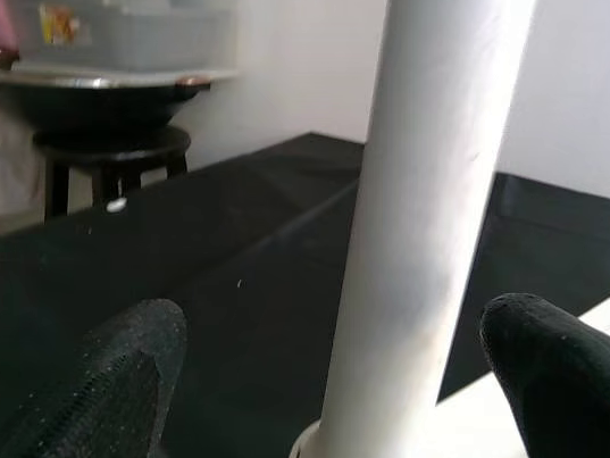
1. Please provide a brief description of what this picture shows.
A pale cylindrical tube stands upright between two dark gripper fingers in front of a black surface, with a wok on a stool and a plastic container in the background.
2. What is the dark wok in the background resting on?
The wok is resting on a black stool.
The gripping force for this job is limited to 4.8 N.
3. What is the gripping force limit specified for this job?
4.8 N
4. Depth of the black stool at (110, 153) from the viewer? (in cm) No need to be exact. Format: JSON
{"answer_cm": 78}
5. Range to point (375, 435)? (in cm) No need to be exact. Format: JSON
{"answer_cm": 12}
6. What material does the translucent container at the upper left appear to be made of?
It appears to be plastic.
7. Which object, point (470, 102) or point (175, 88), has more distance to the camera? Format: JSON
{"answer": "point (175, 88)"}
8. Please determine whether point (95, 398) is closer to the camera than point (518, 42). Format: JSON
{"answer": true}
